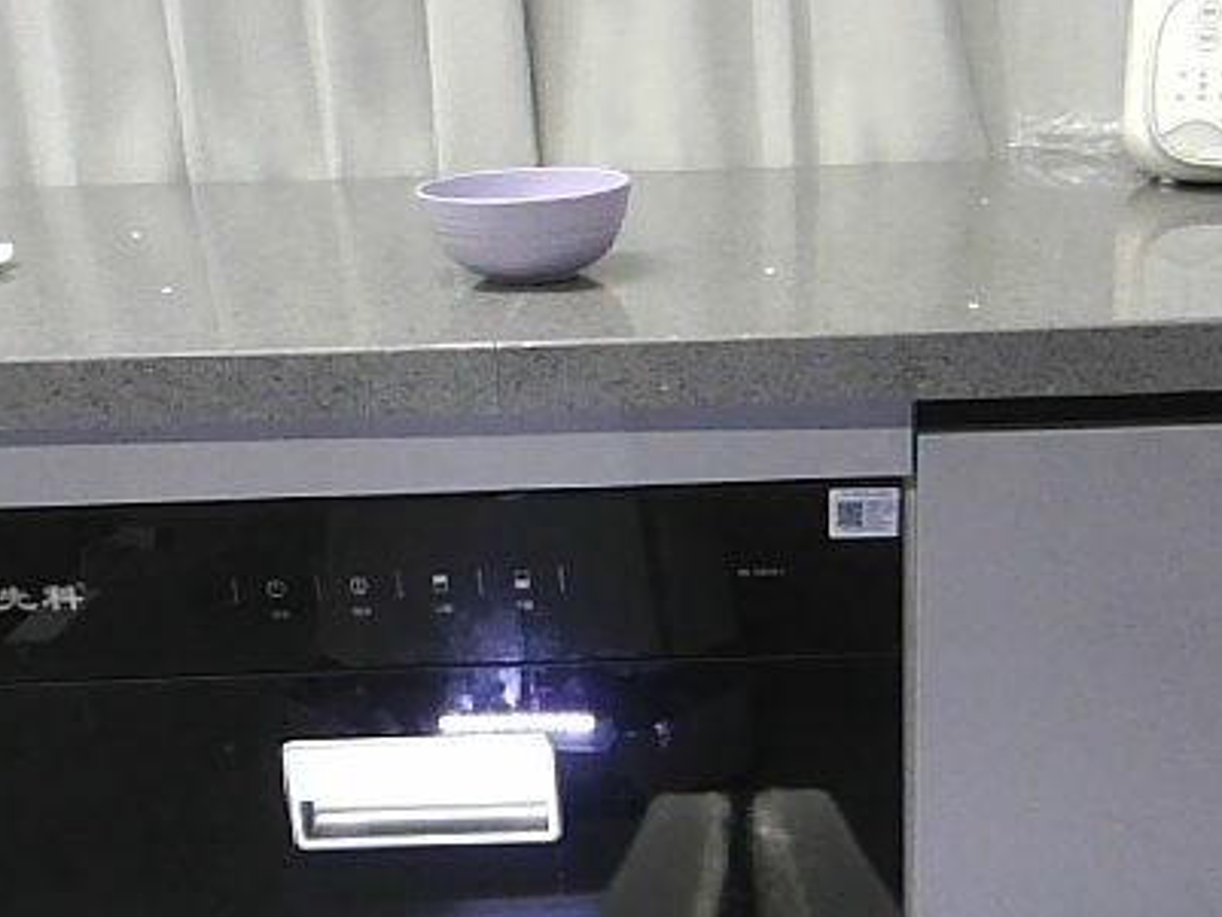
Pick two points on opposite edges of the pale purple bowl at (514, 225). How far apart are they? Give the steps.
True size ≈ 11.1 cm
Edges: (434, 225), (620, 225)
Apparent size = 620 - 434 = 186 px
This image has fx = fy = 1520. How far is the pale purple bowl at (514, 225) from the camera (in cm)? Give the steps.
Distance = focal length × true size / apparent size = 1520 × 11.1 / 186 = 90.7 cm
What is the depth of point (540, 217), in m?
0.892
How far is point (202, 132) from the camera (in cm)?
139.8
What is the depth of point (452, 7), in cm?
135.2
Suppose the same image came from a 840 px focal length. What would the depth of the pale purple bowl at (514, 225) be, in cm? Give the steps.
Distance = focal length × true size / apparent size = 840 × 11.1 / 186 = 50.1 cm
